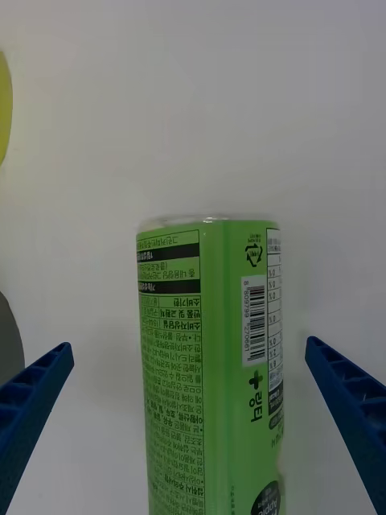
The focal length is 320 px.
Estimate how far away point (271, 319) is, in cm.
12.4
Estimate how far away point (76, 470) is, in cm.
23.6
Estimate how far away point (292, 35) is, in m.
0.15
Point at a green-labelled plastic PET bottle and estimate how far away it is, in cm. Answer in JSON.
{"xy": [211, 362], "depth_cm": 11.5}
